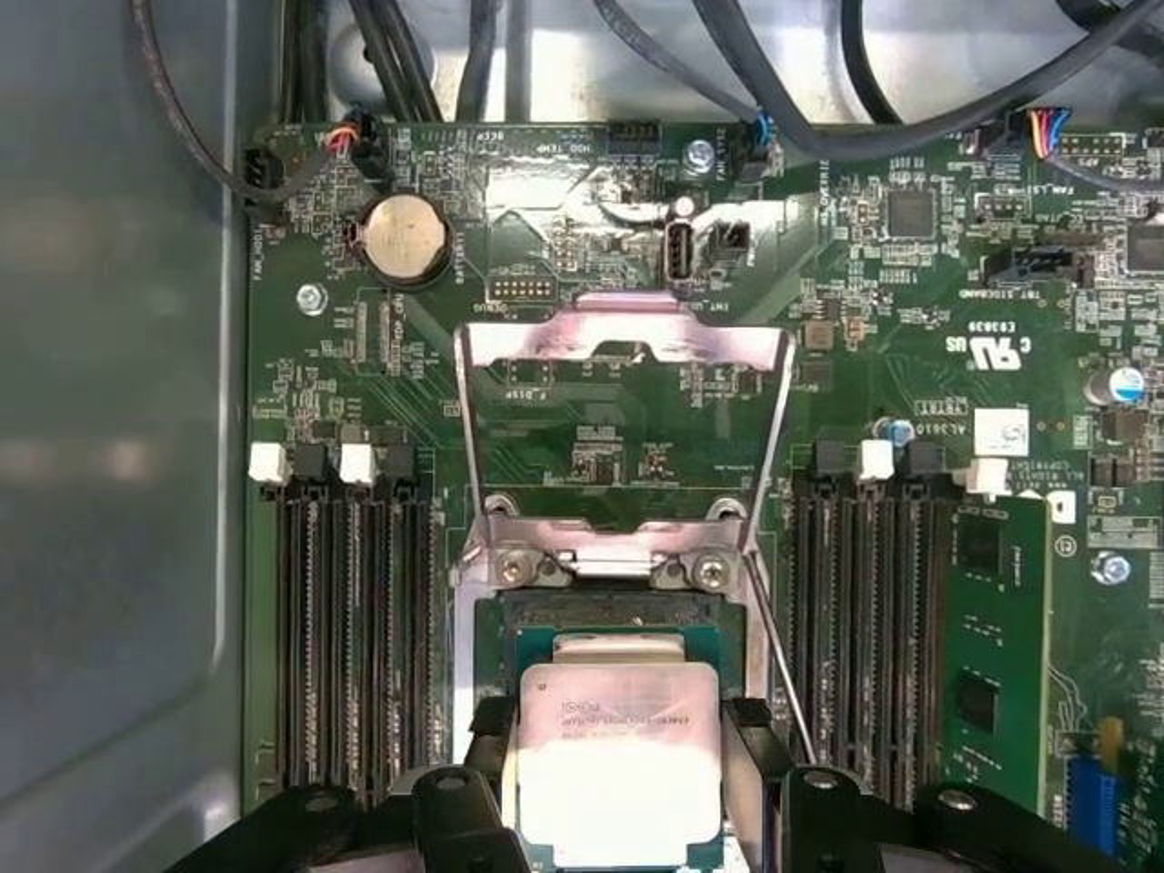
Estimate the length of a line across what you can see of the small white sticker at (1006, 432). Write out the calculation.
Real span: about 1.3 cm
Edges: (973, 432), (1028, 432)
Span in the image = 1028 - 973 = 55 px
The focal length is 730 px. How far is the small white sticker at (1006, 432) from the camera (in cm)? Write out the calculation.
Depth = focal length * real span / span in the image = 730 * 1.3 / 55 = 17.3 cm
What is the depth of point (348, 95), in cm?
19.2
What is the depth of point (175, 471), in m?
0.15
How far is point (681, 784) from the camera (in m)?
0.15
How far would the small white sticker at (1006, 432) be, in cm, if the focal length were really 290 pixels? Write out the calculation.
Depth = focal length * real span / span in the image = 290 * 1.3 / 55 = 6.9 cm
